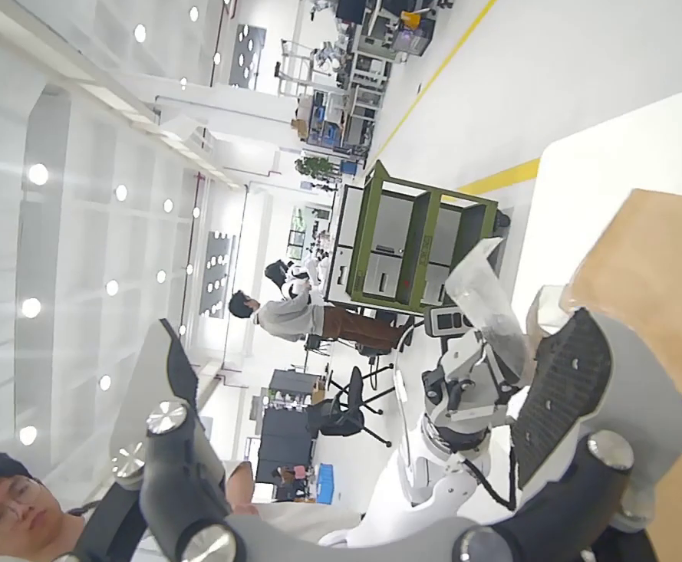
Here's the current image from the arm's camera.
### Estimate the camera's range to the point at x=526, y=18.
205 cm

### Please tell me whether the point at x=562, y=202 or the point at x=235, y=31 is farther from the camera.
The point at x=235, y=31

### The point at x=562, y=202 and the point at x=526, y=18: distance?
209 cm

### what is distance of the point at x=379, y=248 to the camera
216 cm

